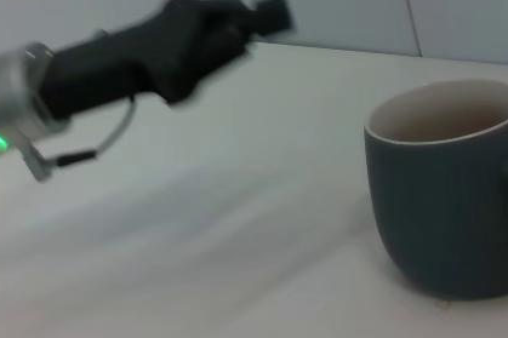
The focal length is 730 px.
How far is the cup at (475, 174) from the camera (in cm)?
37.2
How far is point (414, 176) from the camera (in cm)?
35.4
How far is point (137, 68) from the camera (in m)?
0.42
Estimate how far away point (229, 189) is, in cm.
56.1
